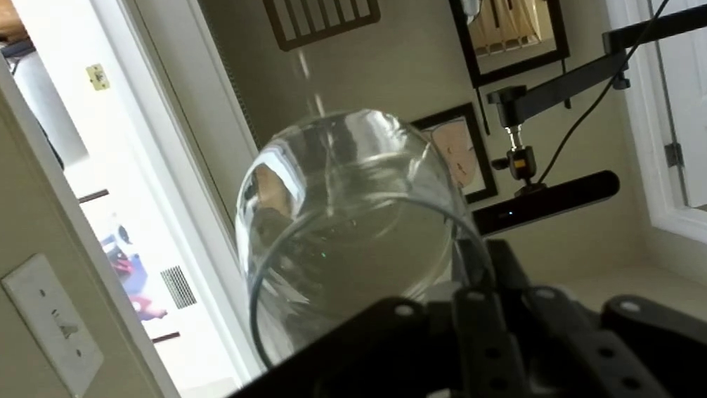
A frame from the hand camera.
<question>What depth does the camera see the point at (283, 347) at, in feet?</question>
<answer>0.5 feet</answer>
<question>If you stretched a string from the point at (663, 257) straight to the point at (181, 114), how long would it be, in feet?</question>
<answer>5.6 feet</answer>
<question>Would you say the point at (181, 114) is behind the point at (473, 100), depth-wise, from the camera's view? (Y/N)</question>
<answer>N</answer>
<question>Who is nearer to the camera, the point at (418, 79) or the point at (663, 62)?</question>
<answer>The point at (663, 62)</answer>
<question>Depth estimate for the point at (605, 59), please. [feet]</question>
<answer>2.0 feet</answer>
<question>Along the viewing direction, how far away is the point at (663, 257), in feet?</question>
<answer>6.0 feet</answer>
